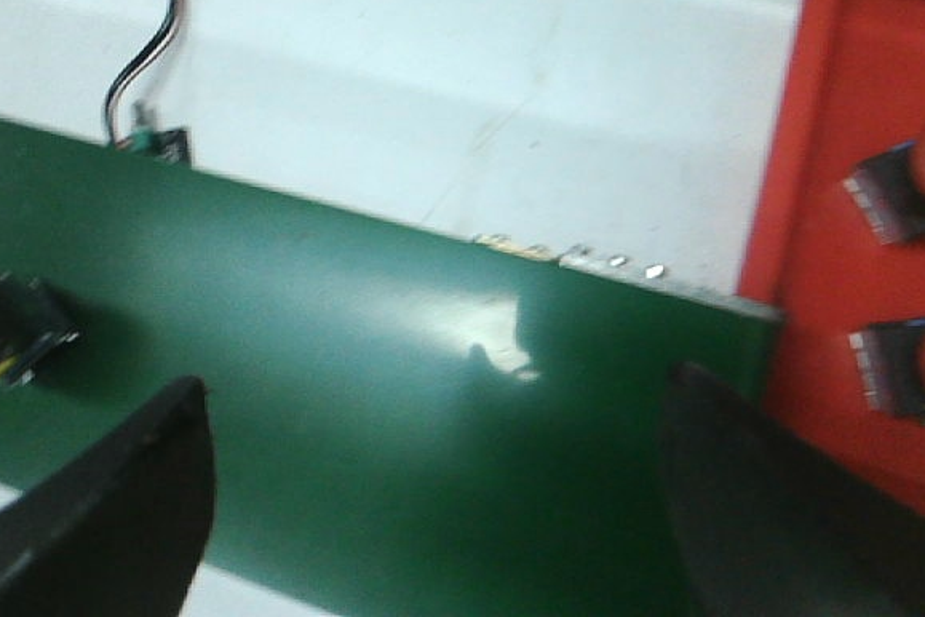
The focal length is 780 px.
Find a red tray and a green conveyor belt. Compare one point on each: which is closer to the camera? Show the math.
Red tray: pixel (866, 85), depth ≈ 34.6 cm
Green conveyor belt: pixel (432, 405), depth ≈ 28.9 cm
Compare the depths: 28.9 < 34.6
Closer: green conveyor belt
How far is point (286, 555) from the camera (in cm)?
28.9
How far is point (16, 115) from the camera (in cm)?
41.3
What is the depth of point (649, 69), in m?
0.36
